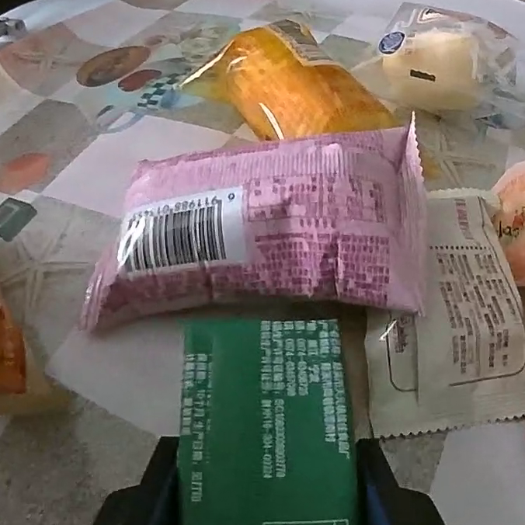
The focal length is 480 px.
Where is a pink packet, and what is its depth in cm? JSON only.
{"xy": [263, 235], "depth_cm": 12.2}
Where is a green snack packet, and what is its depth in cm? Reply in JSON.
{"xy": [267, 445], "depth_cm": 10.5}
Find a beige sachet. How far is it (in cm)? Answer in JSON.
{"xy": [465, 305], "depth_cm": 13.6}
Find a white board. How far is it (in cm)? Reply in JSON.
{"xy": [488, 10], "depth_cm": 27.7}
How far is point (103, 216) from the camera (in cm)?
18.0
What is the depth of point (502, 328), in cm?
13.3
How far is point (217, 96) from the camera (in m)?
0.207
